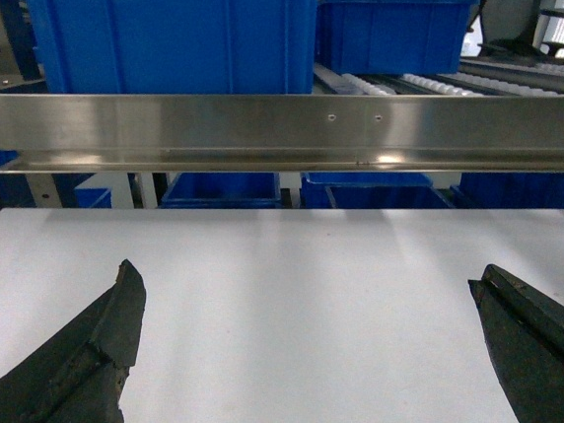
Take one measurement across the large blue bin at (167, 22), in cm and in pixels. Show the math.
Actual size ≈ 32.4 cm
Edge pixels: (33, 22), (314, 22)
Size in the image = 314 − 33 = 281 px
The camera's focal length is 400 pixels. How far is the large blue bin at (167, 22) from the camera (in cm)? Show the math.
Depth = focal length × actual size / size in the image = 400 × 32.4 / 281 = 46.1 cm
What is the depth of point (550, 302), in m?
0.084
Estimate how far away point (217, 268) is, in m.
0.485
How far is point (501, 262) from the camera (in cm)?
50.4
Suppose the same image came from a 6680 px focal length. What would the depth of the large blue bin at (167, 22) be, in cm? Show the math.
Depth = focal length × actual size / size in the image = 6680 × 32.4 / 281 = 770.2 cm
